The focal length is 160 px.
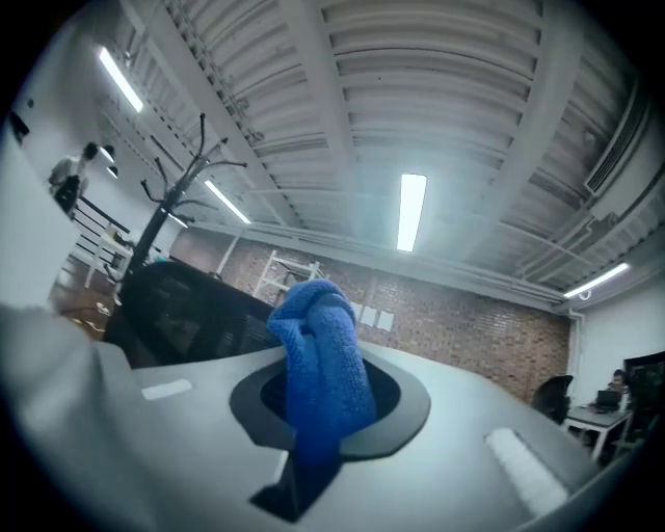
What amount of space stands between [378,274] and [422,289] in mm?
794

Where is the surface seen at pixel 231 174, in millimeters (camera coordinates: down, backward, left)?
(-1773, -2506, 2034)

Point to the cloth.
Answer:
(320,342)

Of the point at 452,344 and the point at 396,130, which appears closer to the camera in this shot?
the point at 396,130

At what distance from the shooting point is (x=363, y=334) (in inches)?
92.57

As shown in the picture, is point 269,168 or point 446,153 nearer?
point 446,153

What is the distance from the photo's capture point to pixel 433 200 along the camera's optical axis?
5.467ft

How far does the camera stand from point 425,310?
2.296 m

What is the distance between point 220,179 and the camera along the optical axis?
274.9cm

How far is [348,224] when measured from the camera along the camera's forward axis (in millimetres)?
2833

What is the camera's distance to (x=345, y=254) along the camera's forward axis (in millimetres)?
2965

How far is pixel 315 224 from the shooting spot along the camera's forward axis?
330.5 centimetres

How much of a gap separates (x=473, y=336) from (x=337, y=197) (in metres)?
3.135

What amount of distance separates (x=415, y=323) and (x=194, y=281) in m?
2.712

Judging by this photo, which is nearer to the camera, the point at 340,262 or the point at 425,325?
the point at 425,325

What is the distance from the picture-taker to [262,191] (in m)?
2.297

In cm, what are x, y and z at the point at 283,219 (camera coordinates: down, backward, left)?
(-87.1, -294.4, 101.1)

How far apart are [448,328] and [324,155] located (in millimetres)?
3123
